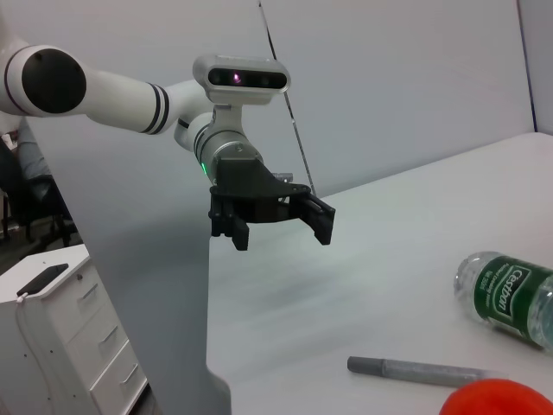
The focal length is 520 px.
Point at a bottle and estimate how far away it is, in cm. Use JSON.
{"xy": [502, 290], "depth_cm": 42.8}
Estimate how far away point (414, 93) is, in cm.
89.0
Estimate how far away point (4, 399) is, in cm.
158.9
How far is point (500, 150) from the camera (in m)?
0.888
